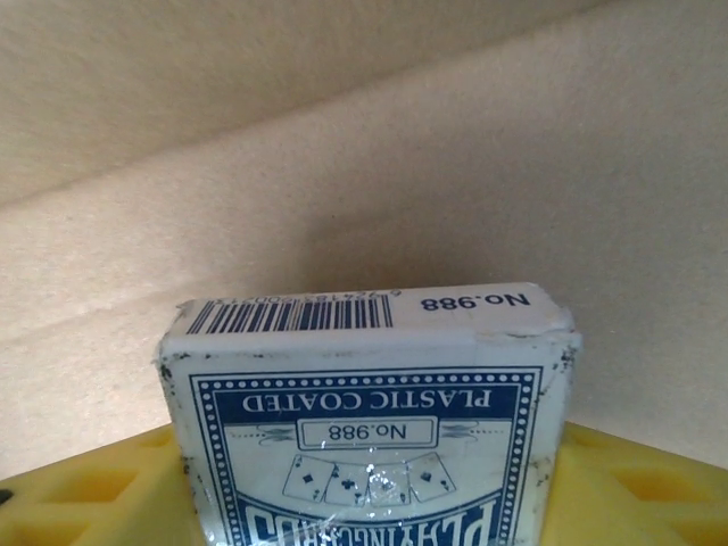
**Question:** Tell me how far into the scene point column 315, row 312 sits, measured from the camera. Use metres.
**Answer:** About 0.07 metres

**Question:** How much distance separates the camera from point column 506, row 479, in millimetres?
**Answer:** About 70 millimetres

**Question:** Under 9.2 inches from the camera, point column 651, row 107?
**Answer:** Yes

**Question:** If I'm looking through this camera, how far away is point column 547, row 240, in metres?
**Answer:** About 0.12 metres

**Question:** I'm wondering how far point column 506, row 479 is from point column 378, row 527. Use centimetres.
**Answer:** About 2 centimetres

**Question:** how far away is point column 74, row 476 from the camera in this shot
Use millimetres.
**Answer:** About 70 millimetres

